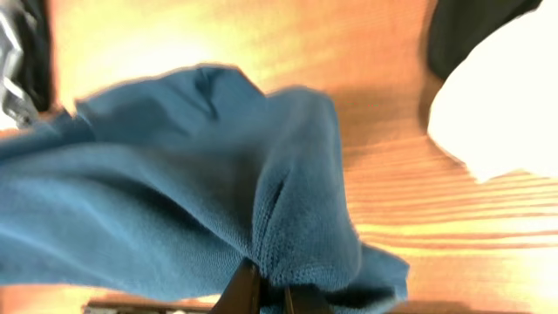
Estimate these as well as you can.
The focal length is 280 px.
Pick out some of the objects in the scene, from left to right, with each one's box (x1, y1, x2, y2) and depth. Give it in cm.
black cloth: [427, 0, 541, 79]; 28.4 cm
white cloth: [428, 0, 558, 182]; 26.2 cm

